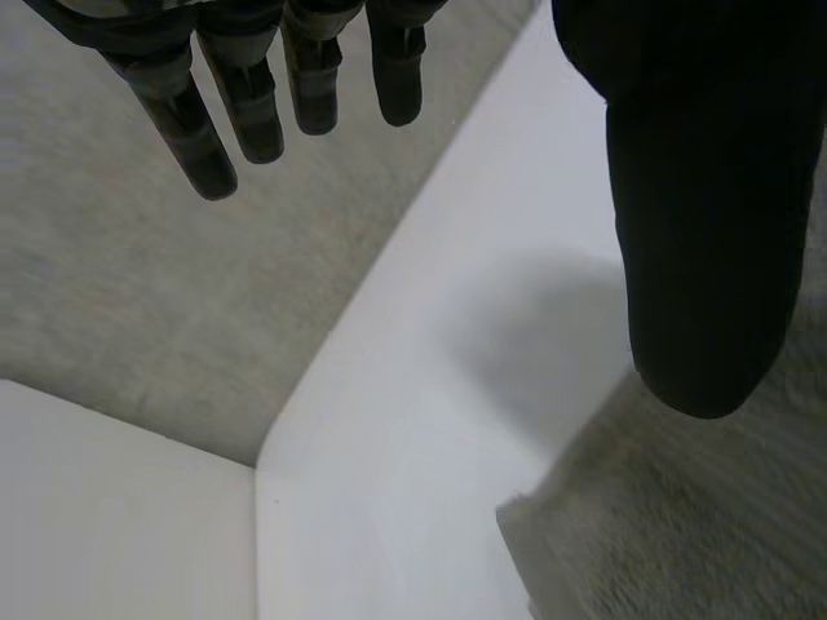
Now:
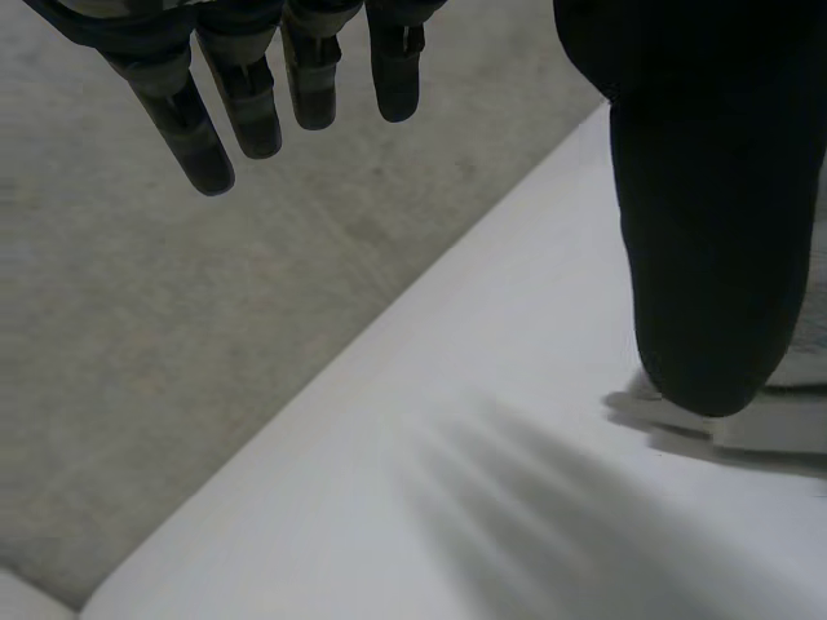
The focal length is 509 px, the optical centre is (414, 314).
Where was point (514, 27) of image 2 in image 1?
out of view
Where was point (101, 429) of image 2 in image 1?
[209, 271]
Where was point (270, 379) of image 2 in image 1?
[386, 171]
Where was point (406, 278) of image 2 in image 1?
out of view
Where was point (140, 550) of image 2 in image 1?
[294, 397]
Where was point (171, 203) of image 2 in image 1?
out of view
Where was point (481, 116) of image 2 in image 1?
out of view
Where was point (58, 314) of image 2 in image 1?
[109, 135]
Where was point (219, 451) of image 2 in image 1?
[348, 273]
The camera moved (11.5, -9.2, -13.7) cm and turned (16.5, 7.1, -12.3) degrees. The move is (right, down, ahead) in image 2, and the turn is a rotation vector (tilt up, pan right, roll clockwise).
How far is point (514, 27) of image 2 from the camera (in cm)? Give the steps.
Match in image 1: out of view, so can't triangulate
Estimated depth: about 75.1 cm
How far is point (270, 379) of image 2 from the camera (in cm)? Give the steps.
Match in image 1: (386, 171)
Lens distortion: small
Without the rotation = (386, 171) rotated by (-16.5, -7.1, 12.3) degrees = (339, 310)
Parallax in x = 339 - 270 = 69 px
Pixels from centre = 339 - 414 = -75 px
Depth = (focal length * move right - pixels from centre * move ahead) / parallax = (509 * 11.5 - (-75) * (-13.7)) / 69 = (5853.5 - 1027.5) / 69 = 4826 / 69 = 69.9 cm
